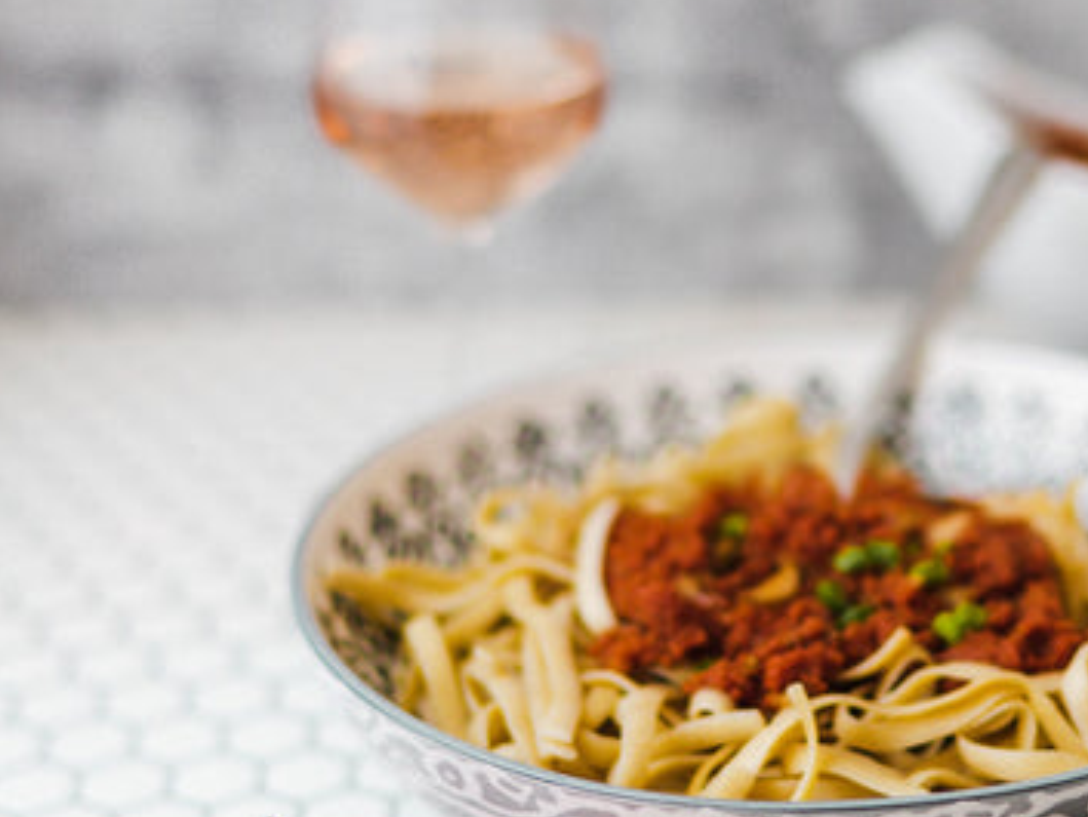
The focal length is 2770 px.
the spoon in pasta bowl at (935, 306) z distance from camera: 70.3 centimetres
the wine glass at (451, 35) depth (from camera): 70.8 centimetres
